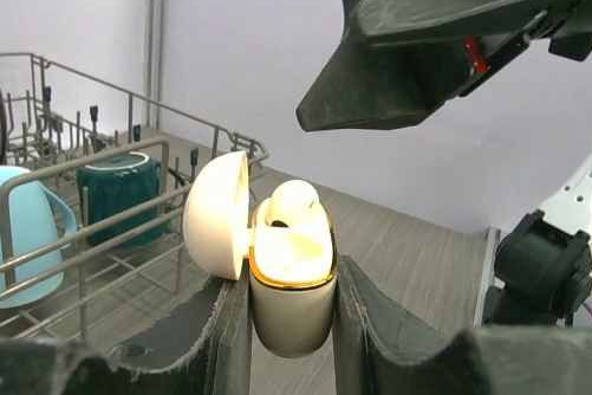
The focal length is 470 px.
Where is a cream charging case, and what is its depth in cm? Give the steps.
Pixel: (291, 258)
Edges: (205, 167), (331, 319)
Span in the image = √((331 − 205)² + (319 − 167)²) = 197 px
Real span ≈ 5.1 cm
Depth = focal length × real span / span in the image = 470 × 5.1 / 197 = 12.2 cm
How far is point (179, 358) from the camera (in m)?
0.064
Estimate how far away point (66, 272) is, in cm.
48.3
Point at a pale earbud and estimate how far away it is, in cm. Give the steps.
Pixel: (293, 205)
Edges: (270, 203), (319, 203)
Span in the image = 319 − 270 = 49 px
Real span ≈ 1.5 cm
Depth = focal length × real span / span in the image = 470 × 1.5 / 49 = 14.4 cm
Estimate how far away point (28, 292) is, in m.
0.393
